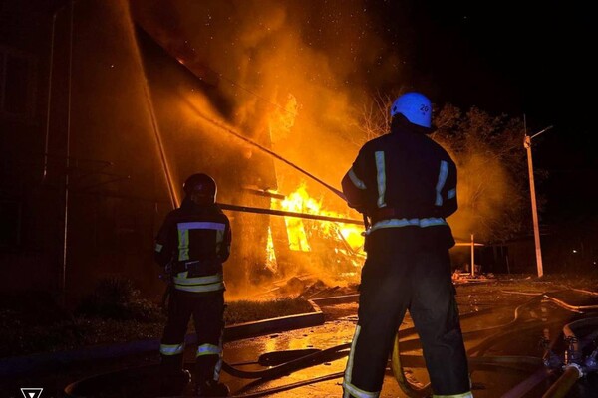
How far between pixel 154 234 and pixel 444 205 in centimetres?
994

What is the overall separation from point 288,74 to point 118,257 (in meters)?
11.0

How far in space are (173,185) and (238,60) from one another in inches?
224

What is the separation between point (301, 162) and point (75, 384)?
19024mm

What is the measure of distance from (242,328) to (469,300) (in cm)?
708

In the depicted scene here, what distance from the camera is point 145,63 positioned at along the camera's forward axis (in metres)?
12.2

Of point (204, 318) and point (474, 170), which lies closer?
point (204, 318)

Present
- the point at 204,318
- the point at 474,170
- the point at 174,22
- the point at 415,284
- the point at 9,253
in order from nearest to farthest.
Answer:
the point at 415,284 < the point at 204,318 < the point at 9,253 < the point at 174,22 < the point at 474,170

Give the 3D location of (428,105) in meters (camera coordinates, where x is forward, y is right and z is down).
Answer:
(3.13, 0.85, -0.62)

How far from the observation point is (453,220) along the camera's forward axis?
26.8 meters

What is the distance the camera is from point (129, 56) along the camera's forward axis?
11.9 m

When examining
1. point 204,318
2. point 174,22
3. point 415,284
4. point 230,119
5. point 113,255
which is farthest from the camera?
point 230,119

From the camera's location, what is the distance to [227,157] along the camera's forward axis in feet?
49.6

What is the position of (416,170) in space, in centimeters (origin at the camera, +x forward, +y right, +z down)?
(285, 70, -17)

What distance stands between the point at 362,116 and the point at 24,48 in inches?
648

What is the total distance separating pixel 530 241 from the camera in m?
29.2

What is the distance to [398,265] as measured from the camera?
266 cm

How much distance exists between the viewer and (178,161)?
42.9 ft

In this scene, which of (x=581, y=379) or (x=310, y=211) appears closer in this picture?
(x=581, y=379)

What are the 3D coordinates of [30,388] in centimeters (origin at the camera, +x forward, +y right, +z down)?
(434, -246, 174)

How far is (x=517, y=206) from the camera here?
87.4 feet

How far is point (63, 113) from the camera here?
10.2 m

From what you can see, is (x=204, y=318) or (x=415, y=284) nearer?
(x=415, y=284)
